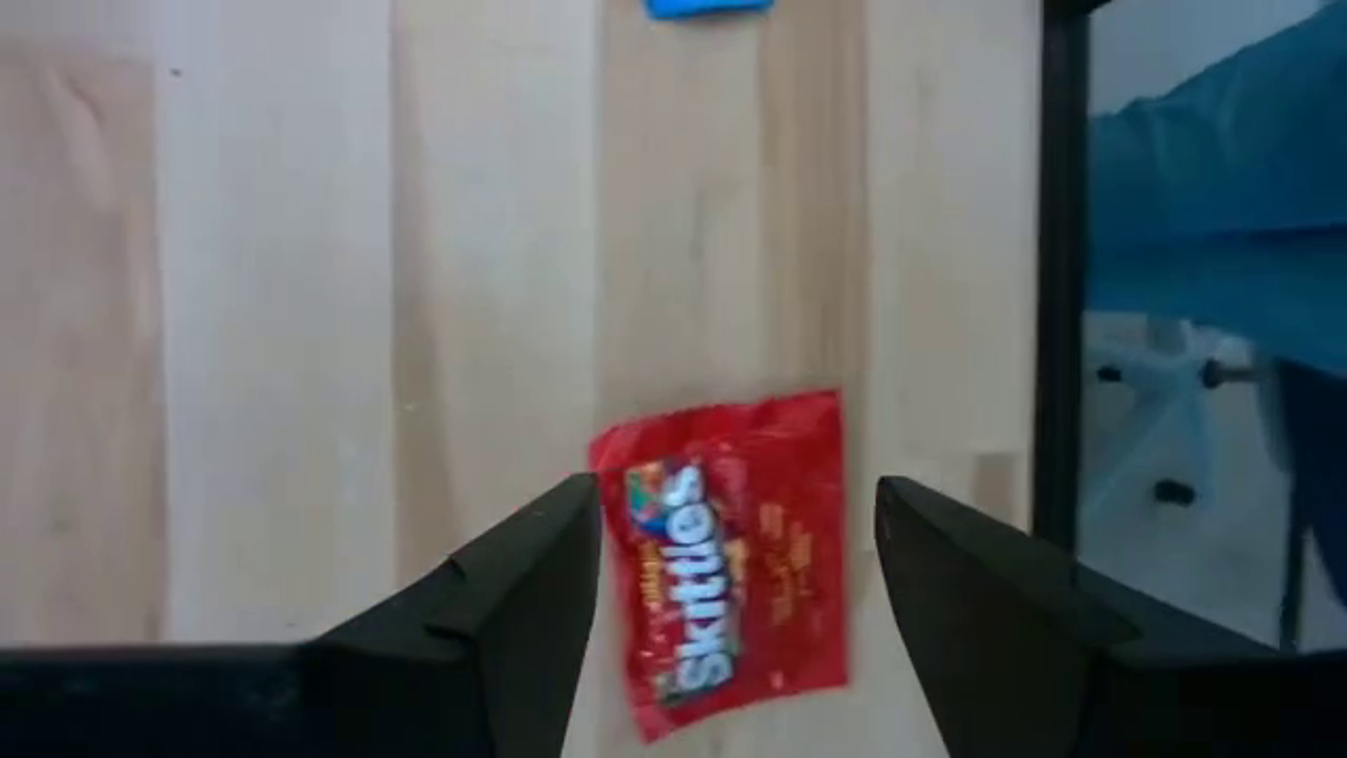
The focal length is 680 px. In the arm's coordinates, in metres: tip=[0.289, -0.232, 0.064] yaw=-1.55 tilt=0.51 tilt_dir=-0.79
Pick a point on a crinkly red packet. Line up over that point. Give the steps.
Crinkly red packet: at (722, 472)
Spot straight below the gripper: (630, 464)
Offset right in the image ≈ 0.024 m
Offset up in the image ≈ -0.003 m
Image right, in the arm's axes = (cos(yaw), sin(yaw)) = (cos(-1.55), sin(-1.55)) = (0.021, -1.000)
Image up, in the arm's axes = (-sin(yaw), cos(yaw)) = (1.000, 0.021)
Move = offset right * image right + offset up * image up = 0.024 * (0.021, -1.000) + (-0.003) * (1.000, 0.021) = (-0.002, -0.024) m
Target = tip + move = (0.289, -0.232) + (-0.002, -0.024) = (0.287, -0.256) m
Length of the move = sqrt((-0.002)^2 + (-0.024)^2) = 0.024 m
Already lined up (within 0.02 m)? 0.024 >= 0.02, so no
